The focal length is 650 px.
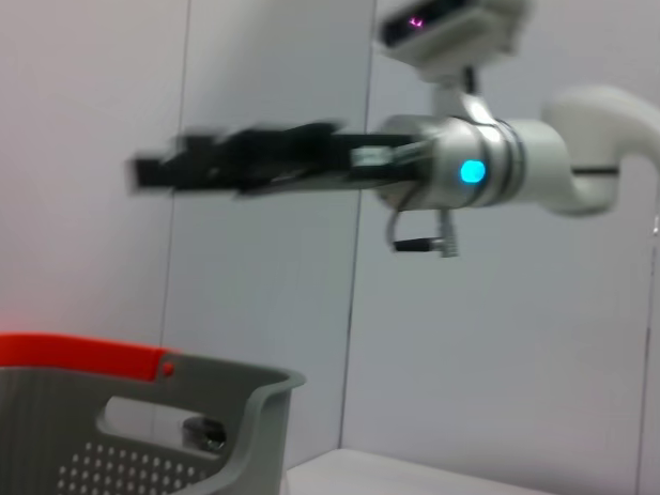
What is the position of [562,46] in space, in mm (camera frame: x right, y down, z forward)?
(307, -267, 876)

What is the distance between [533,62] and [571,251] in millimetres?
261

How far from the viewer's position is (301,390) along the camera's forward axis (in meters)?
0.860

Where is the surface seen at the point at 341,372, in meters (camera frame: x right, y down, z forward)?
(0.017, 0.185, 0.959)

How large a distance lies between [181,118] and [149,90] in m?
0.046

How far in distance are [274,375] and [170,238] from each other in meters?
0.271

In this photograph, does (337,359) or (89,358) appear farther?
(337,359)

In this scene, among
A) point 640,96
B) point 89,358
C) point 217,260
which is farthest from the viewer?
point 640,96

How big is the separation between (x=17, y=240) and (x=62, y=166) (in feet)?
0.230

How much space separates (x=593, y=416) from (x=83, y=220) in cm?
65.1

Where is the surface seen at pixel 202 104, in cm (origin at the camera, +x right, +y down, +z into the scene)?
(-12.9, -14.5, 66.0)

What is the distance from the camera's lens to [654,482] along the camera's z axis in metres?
0.796

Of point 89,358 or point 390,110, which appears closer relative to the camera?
point 89,358

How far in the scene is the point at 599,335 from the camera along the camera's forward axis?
83.3cm

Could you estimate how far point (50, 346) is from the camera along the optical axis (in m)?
0.486

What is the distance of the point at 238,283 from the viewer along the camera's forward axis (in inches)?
28.67

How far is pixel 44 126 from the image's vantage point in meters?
0.506

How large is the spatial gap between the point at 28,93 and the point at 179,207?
0.183m

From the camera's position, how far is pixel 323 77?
867 mm

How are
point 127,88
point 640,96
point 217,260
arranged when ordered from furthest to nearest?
1. point 640,96
2. point 217,260
3. point 127,88

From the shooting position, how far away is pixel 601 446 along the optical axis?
82.2 cm

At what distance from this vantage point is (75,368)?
0.481m

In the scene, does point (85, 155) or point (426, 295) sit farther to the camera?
point (426, 295)
